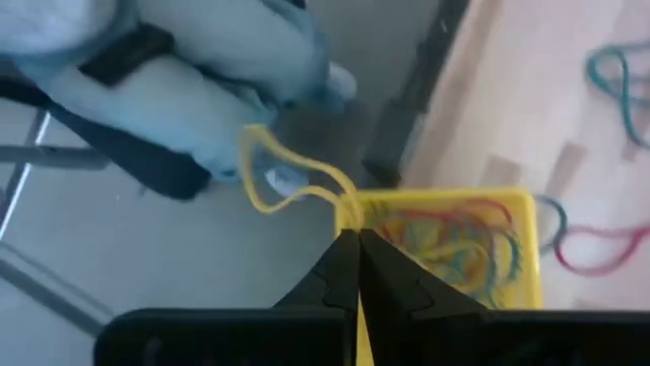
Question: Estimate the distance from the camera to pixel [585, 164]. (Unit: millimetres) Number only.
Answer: 227

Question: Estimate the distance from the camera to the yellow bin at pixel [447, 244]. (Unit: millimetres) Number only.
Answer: 237

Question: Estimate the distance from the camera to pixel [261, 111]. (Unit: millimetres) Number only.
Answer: 532

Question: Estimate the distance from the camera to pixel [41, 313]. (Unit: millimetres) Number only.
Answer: 1289

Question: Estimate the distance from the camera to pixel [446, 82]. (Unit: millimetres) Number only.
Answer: 251

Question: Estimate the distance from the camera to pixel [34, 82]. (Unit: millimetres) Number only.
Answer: 609

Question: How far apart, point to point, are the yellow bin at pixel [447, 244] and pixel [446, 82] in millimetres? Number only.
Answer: 122

